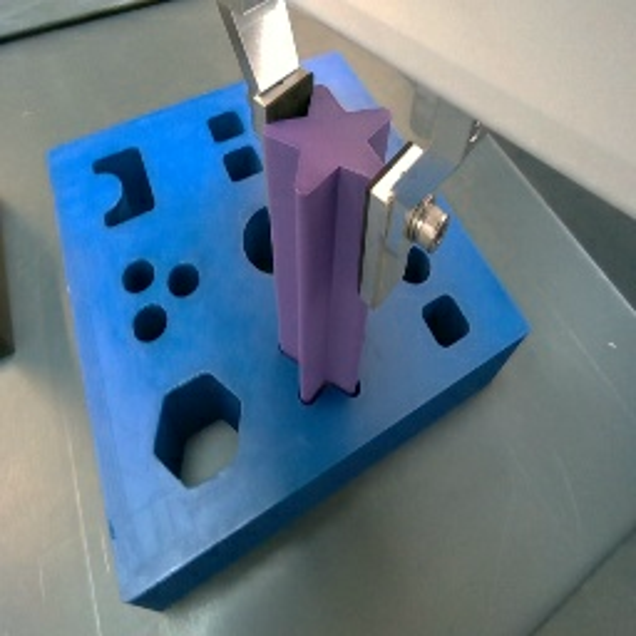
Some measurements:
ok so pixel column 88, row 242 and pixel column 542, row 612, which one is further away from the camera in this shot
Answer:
Pixel column 88, row 242 lies farther out.
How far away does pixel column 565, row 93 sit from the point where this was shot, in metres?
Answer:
Depth: 0.065 meters.
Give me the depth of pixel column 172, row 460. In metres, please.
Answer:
It's about 0.207 meters away.
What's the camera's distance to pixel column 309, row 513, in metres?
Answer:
Close to 0.217 meters.
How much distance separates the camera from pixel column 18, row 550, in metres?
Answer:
Approximately 0.203 meters.
